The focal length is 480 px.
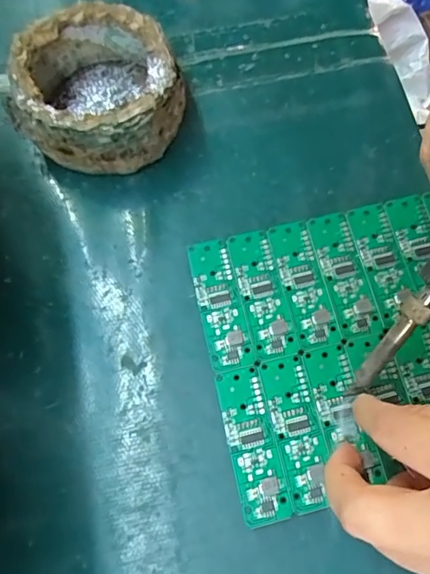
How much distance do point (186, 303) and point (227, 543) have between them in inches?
4.57

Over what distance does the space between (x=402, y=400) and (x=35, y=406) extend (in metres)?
0.175

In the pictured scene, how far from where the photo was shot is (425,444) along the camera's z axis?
151 mm

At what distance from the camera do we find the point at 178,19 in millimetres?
331

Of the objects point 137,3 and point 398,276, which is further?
point 137,3

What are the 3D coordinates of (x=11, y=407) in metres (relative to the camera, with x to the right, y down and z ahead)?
(-0.094, 0.059, 0.246)

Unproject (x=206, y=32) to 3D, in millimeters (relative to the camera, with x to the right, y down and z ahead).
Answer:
(-3, -164, 324)

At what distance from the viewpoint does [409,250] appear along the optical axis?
0.240 m

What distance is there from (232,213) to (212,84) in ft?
0.300

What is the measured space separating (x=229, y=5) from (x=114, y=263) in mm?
195

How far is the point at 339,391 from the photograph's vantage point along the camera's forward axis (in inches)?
8.56

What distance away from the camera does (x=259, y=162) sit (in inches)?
11.09

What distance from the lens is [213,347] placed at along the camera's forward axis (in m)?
0.233

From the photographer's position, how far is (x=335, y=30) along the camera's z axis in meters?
0.312

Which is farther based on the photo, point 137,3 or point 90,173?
point 137,3

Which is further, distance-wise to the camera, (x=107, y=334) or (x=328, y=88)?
(x=328, y=88)

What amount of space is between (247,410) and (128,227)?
122 millimetres

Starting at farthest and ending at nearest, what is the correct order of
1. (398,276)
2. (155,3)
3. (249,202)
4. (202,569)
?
(155,3) → (249,202) → (398,276) → (202,569)

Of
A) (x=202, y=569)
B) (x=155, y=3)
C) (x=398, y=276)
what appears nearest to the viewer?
(x=202, y=569)

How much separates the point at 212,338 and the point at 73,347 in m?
0.071

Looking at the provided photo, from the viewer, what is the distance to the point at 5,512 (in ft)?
0.745

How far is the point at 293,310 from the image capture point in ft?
0.771

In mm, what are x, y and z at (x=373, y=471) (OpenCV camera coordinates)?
(71, 82, 202)
